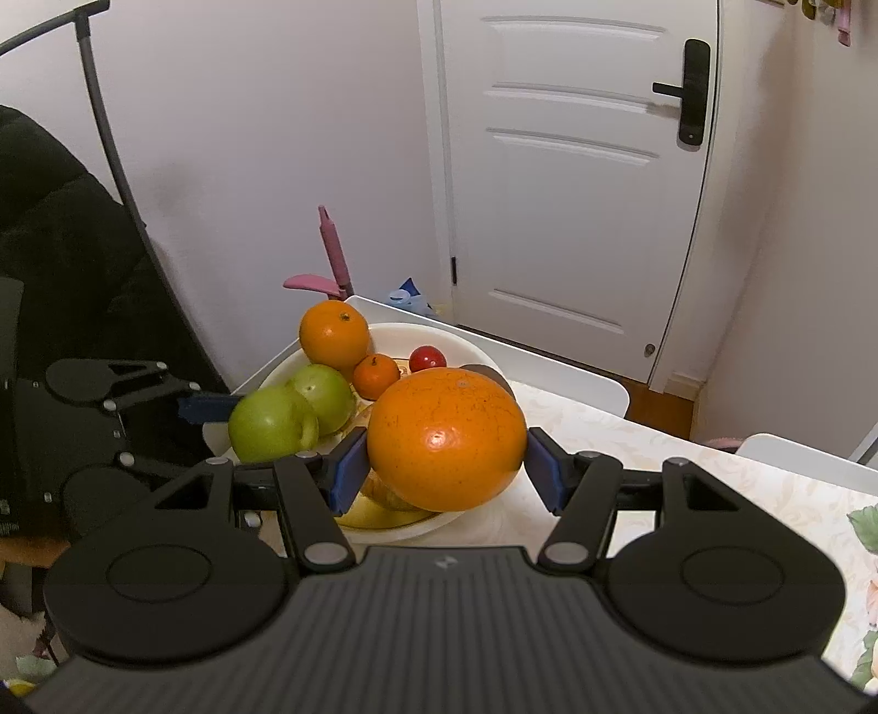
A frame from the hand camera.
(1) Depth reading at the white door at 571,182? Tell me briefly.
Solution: Close to 1068 mm.
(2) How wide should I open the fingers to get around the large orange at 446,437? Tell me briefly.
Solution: 51 mm wide.
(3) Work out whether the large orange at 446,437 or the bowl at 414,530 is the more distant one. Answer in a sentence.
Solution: The bowl is farther.
